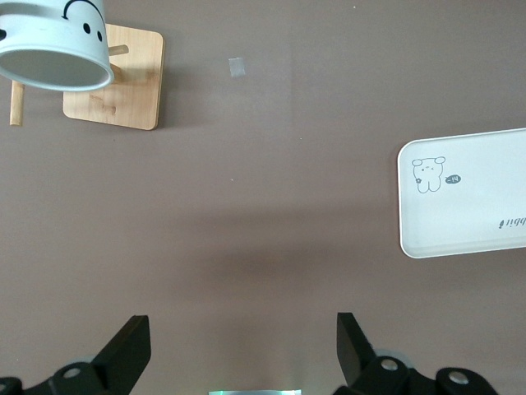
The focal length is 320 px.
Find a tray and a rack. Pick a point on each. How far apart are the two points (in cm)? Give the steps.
Tray: at (472, 222), depth ~ 58.5 cm
Rack: at (122, 91), depth ~ 53.7 cm
Difference in the image plane ~ 66.6 cm
Depth difference = 58.5 - 53.7 = 4.8 cm
Straight-line distance = sqrt(difference in the image plane**2 + depth difference**2) = sqrt(66.6**2 + 4.8**2) = 66.8 cm
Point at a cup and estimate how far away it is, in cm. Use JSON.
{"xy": [54, 48], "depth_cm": 25.9}
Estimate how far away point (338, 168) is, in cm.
57.0
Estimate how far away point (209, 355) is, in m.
0.638
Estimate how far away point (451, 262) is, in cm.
60.2
